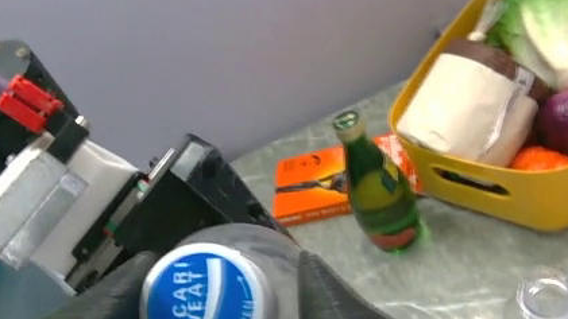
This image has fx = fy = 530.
Operator: Which of the bottle seen at 383,201 or the cap seen at 209,303 would need the larger backdrop to be photographed in full?
Robot: the bottle
Operator: If a cursor moved straight across the picture from left to right, would it pass the bottle seen at 383,201 before the cap seen at 209,303?
Robot: no
Operator: To switch this shot from landscape to portrait, suppose you rotate it a quarter turn to the left, counterclockwise. Would the bottle seen at 383,201 then sit above or below the cap seen at 209,303?
Robot: above
Operator: Zoomed in at the top of this image and scrolling down, which of the cap seen at 209,303 or the bottle seen at 383,201 comes into view first?
Robot: the bottle
Operator: With a single light equally far from each, which of the bottle seen at 383,201 or the cap seen at 209,303 would shade a bigger patch of the surface behind it?
Robot: the bottle
